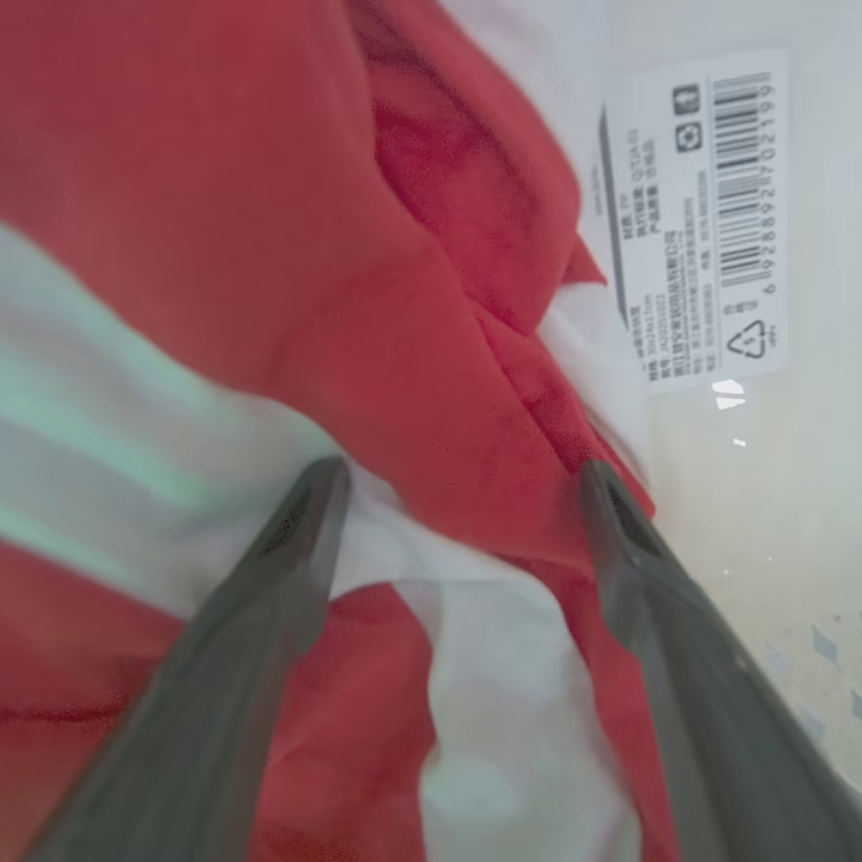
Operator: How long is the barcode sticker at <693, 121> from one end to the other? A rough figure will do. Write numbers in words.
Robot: Seven centimetres
